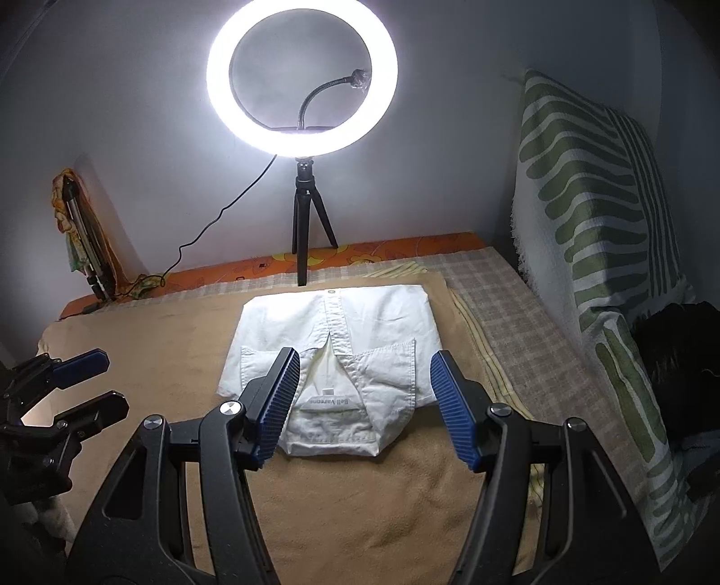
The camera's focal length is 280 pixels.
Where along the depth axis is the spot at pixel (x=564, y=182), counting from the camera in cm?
38.0 centimeters
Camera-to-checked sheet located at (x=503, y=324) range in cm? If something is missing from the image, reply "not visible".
38.4 centimeters
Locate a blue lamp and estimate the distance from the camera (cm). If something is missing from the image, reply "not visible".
not visible
